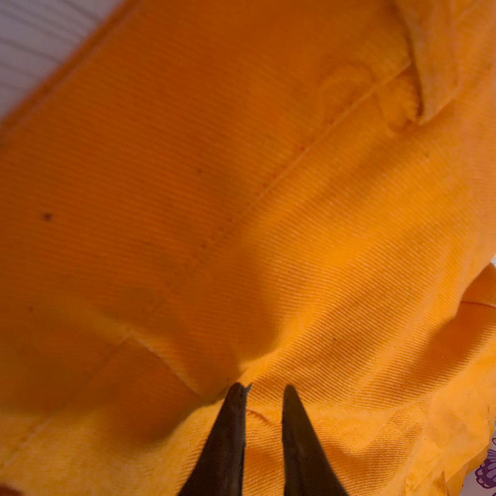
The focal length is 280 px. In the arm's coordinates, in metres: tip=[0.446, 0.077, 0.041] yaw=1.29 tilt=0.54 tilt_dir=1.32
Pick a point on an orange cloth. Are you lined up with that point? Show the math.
Orange cloth: at (225, 215)
Going straight down, the gripper lands at: (252, 378)
Offset right in the image ≈ -0.007 m
Offset up in the image ≈ 0.061 m
Image right, in the arm's axes = (cos(yaw), sin(yaw)) = (cos(1.29), sin(1.29)) = (0.277, 0.961)
Image up, in the arm's axes = (-sin(yaw), cos(yaw)) = (-0.961, 0.277)
Move = offset right × image right + offset up × image up = -0.007 × (0.277, 0.961) + 0.061 × (-0.961, 0.277) = (-0.061, 0.010) m
Target = tip + move = (0.446, 0.077) + (-0.061, 0.010) = (0.385, 0.087) m
Length of the move = √((-0.061)² + 0.010²) = 0.062 m
Lined up (within 0.02 m)? 0.062 ≥ 0.02, so no
